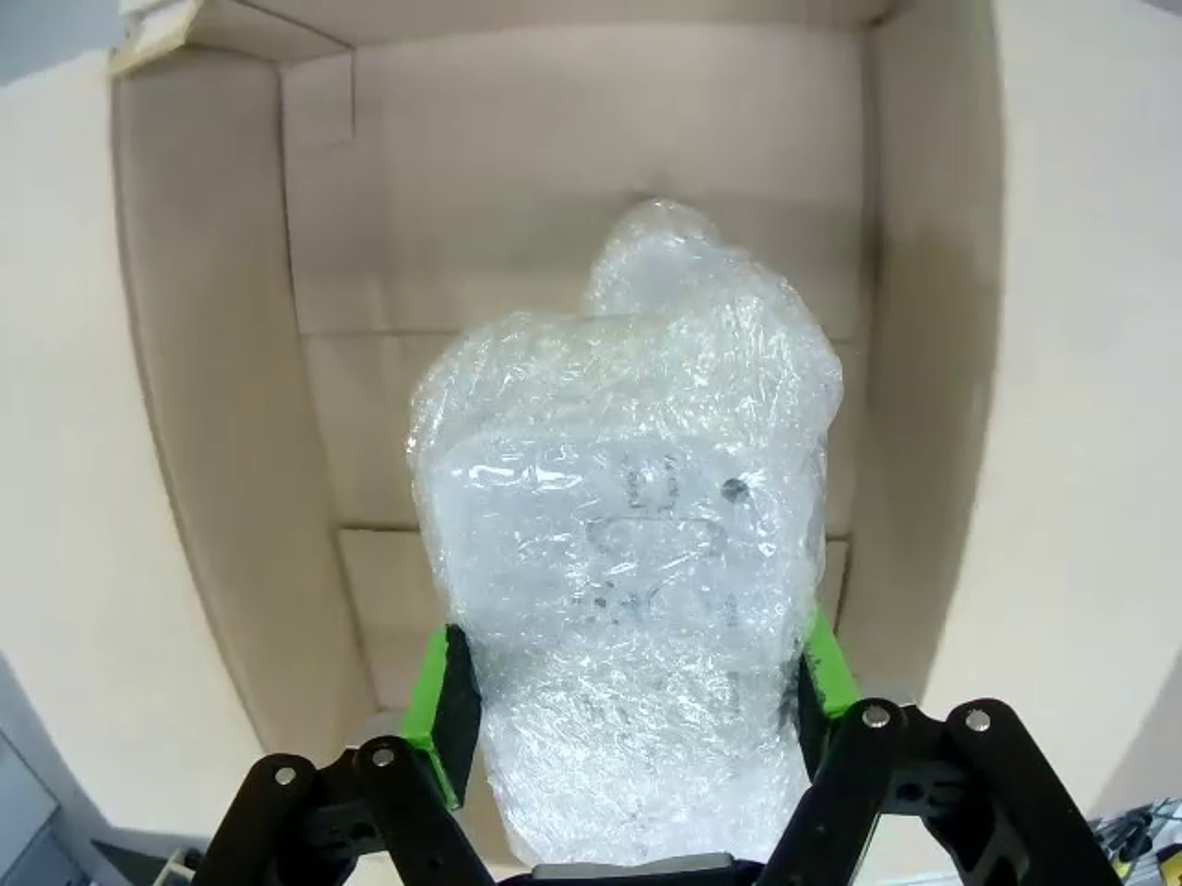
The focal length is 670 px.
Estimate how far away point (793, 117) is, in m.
0.221
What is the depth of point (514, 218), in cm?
24.8
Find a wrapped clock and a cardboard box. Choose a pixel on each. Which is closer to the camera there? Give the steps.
Wrapped clock: at (628, 574), depth ≈ 12.1 cm
Cardboard box: at (205, 370), depth ≈ 21.3 cm
Compare the depths: 12.1 < 21.3
Answer: wrapped clock
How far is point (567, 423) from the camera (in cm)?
11.5
